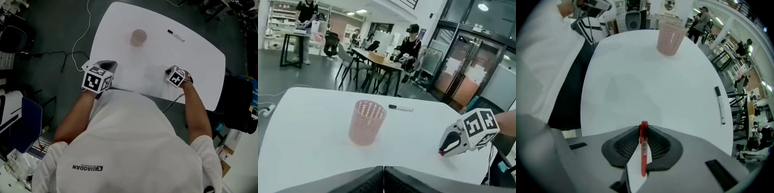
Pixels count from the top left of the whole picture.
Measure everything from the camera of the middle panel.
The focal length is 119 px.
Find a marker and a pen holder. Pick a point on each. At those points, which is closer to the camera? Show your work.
Marker: pixel (402, 109), depth ~ 62.0 cm
Pen holder: pixel (367, 122), depth ~ 29.3 cm
Compare the depths: 29.3 < 62.0
Closer to the camera: pen holder
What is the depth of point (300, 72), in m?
2.183
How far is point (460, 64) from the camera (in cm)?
340.5
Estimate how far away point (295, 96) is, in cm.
39.3
